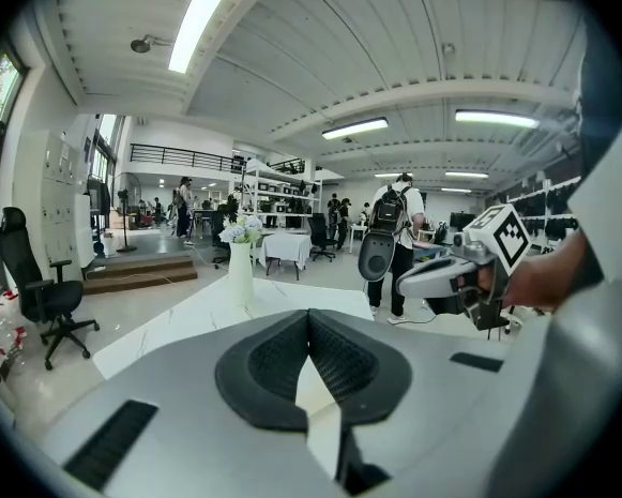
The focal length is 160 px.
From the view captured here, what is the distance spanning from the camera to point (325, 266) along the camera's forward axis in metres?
3.387

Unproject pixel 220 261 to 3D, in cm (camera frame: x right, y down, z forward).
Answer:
(-178.0, 27.6, 291.6)

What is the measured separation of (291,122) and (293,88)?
106.5 centimetres

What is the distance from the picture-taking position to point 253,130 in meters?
2.906

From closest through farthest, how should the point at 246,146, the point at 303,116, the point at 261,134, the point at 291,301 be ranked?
the point at 291,301 → the point at 303,116 → the point at 261,134 → the point at 246,146

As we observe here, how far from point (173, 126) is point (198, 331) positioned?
5.837 m

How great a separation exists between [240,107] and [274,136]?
1.190m

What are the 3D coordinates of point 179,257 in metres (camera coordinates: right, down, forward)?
(-2.404, 0.203, 2.465)

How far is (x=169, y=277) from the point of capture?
1.944 meters

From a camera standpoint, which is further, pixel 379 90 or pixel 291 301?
pixel 379 90

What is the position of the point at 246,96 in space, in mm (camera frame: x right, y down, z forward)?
(-1020, -2403, 1811)

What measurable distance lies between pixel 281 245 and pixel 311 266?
100.9cm

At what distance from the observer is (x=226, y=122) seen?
2366 mm

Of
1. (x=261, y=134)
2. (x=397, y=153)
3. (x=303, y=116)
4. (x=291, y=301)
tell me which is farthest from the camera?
(x=397, y=153)

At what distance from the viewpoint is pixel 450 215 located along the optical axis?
15.312 feet

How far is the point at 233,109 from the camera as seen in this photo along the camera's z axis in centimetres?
210.8

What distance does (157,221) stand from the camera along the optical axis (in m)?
3.880

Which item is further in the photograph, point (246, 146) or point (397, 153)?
point (246, 146)

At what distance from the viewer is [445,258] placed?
205 mm

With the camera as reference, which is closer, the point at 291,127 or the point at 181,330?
the point at 181,330

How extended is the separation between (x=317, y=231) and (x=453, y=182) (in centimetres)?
524.3

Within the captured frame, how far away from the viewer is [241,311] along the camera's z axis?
53.1 centimetres

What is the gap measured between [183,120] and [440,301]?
3.693 meters
